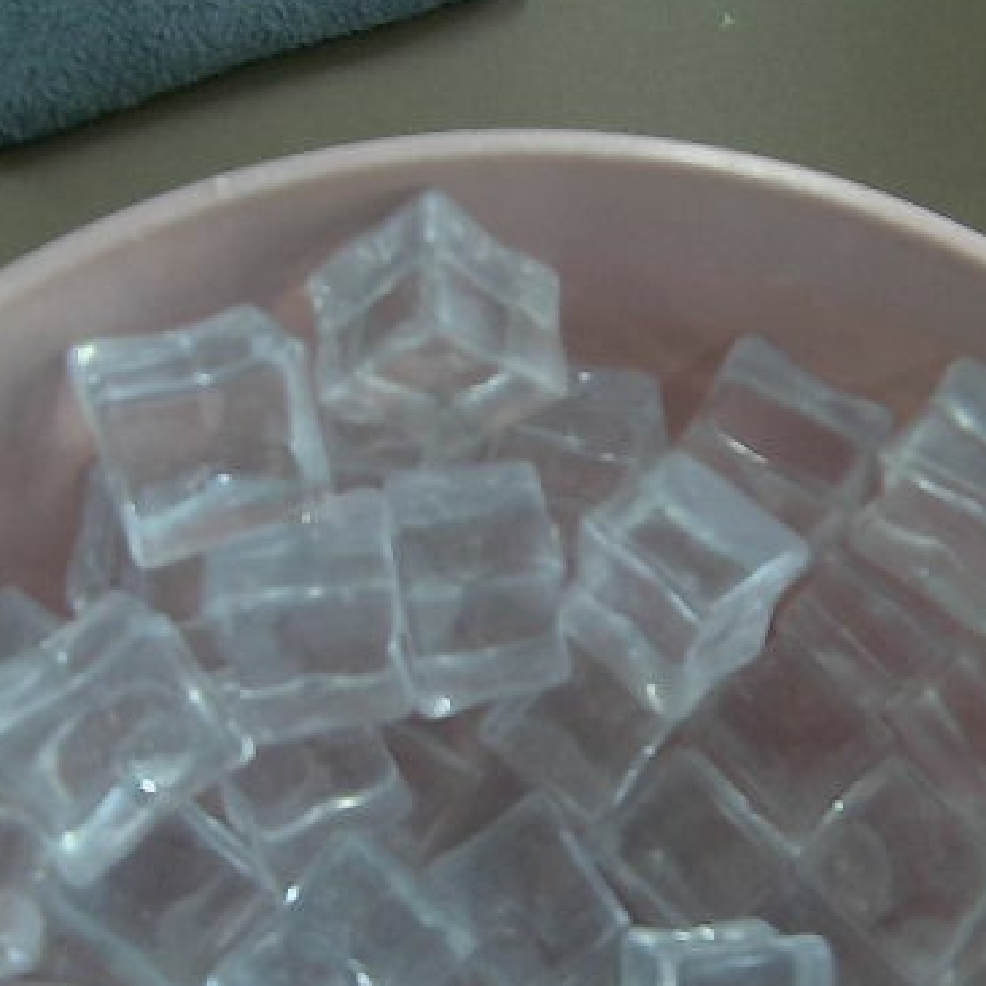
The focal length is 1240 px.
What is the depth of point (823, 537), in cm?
15.5
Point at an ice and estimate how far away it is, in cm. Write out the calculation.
Pixel: (198, 413)
Opposite edges: (101, 461), (311, 393)
Apparent span = √((311 - 101)² + (461 - 393)²) = 221 px
True span ≈ 2.5 cm
Depth = focal length · true span / apparent span = 1240 · 2.5 / 221 = 14.0 cm
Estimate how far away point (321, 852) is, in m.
0.16
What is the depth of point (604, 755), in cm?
16.0
